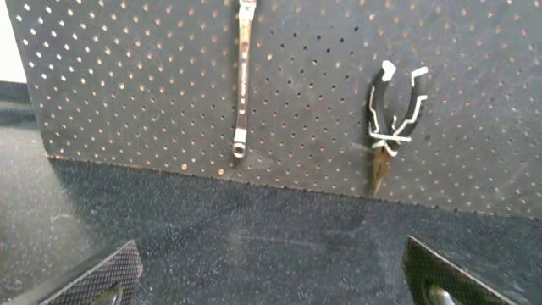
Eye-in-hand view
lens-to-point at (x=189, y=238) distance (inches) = 12
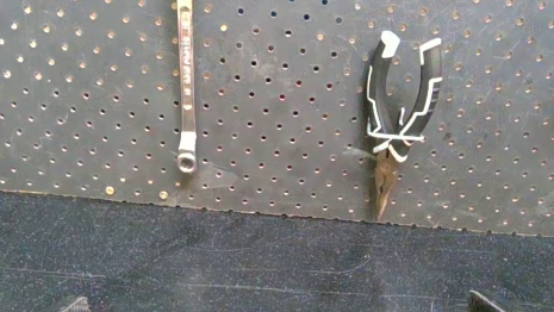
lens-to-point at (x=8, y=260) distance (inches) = 12
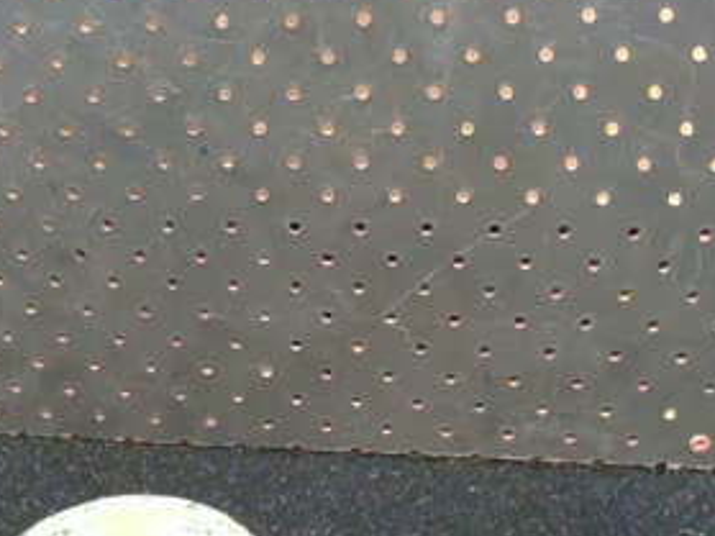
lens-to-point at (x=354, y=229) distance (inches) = 13
